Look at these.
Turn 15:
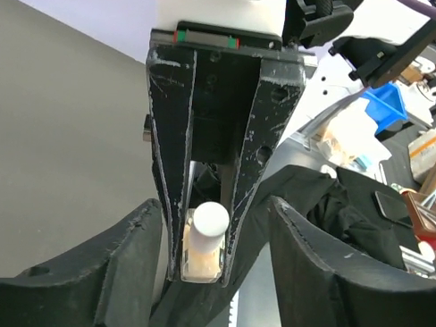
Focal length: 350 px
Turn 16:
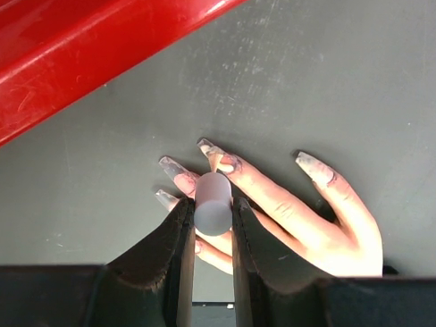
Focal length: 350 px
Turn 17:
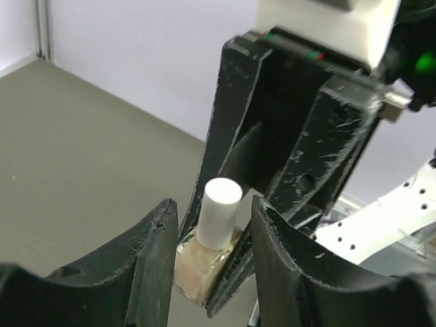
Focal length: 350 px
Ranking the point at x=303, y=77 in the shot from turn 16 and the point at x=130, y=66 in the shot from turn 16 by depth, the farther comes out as the point at x=303, y=77 in the shot from turn 16.
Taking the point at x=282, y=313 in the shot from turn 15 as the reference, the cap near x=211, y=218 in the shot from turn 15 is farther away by 3.1 cm.
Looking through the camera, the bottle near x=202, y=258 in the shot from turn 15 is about 16.9 cm away.
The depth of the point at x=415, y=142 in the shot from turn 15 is 315.2 cm.
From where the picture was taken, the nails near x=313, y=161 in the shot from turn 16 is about 20.0 cm away.
